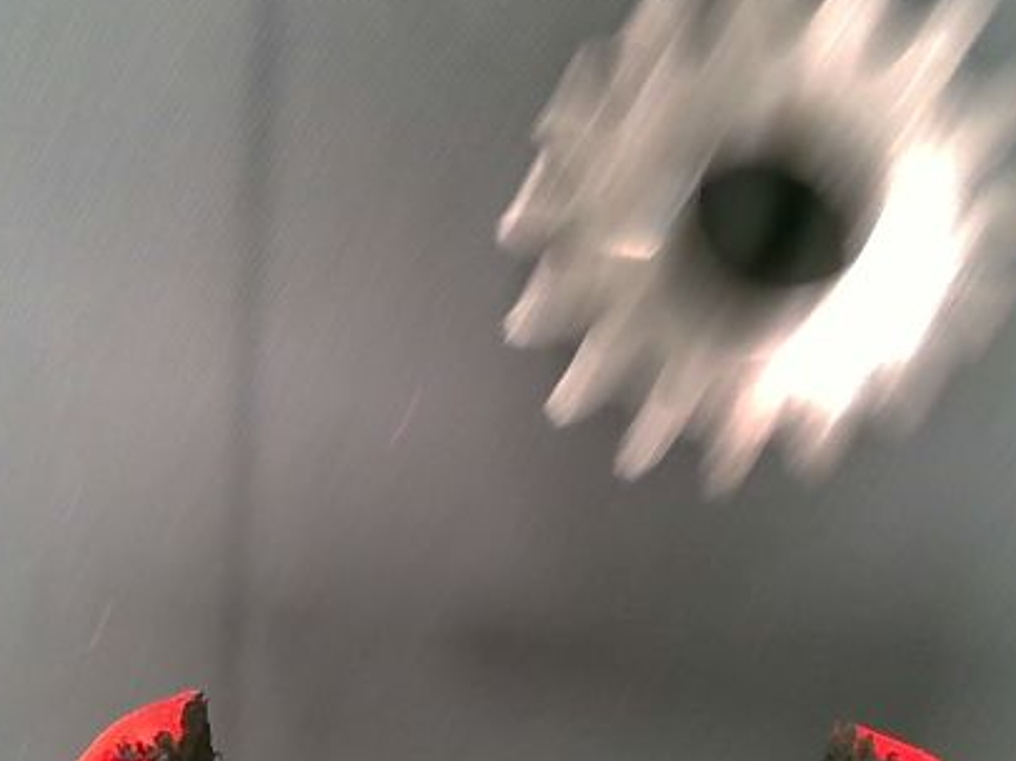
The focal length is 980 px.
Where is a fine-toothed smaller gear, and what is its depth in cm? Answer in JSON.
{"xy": [774, 216], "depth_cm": 8.4}
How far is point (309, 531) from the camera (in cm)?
12.6
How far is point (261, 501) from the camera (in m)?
0.124
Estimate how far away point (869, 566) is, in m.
0.119
